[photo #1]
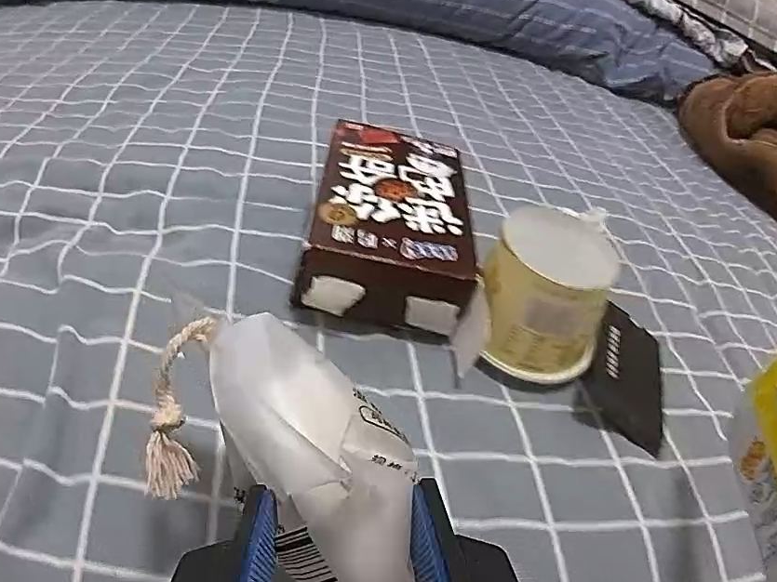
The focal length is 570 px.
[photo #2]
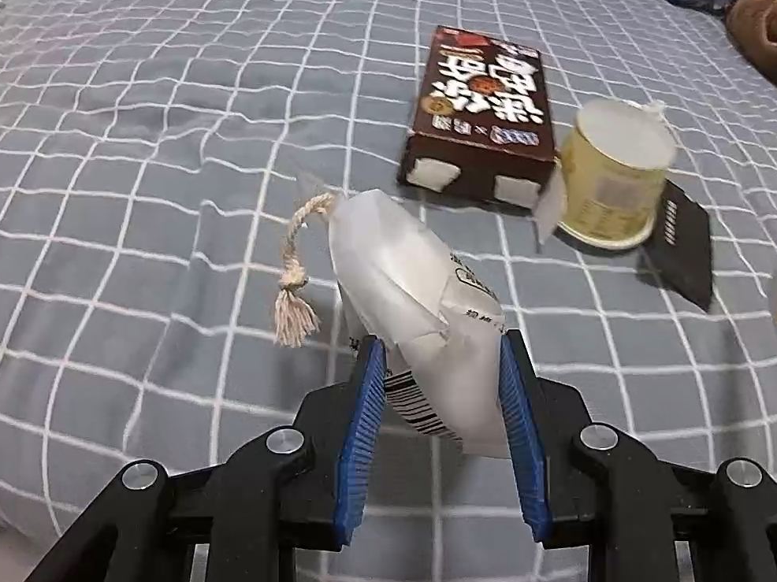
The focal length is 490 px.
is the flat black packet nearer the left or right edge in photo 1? Right.
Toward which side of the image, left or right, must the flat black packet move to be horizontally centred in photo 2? Left.
